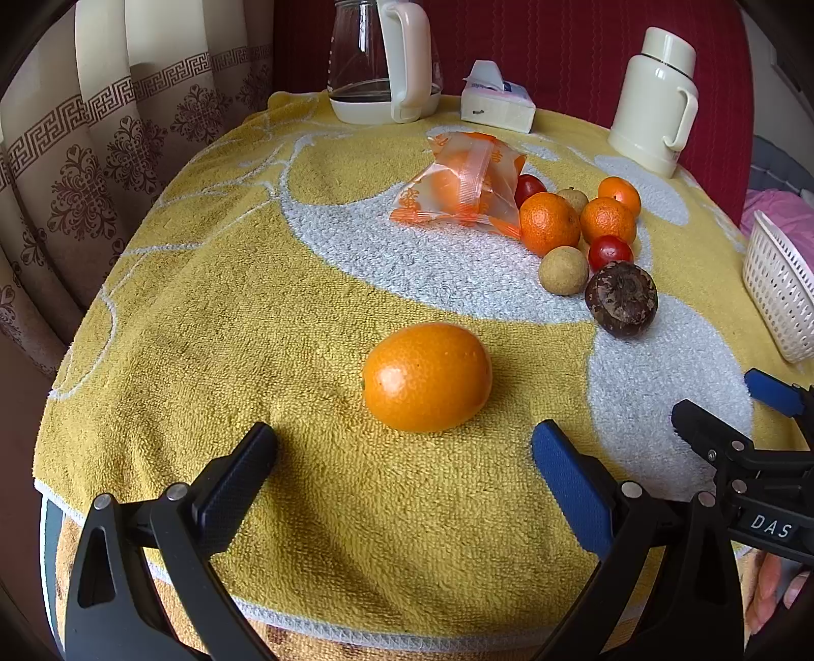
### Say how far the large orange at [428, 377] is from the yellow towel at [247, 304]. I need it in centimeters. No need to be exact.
11

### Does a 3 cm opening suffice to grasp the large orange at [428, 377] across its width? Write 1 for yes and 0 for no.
0

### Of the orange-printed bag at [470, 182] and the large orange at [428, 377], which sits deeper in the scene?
orange-printed bag

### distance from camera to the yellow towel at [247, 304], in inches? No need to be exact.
6

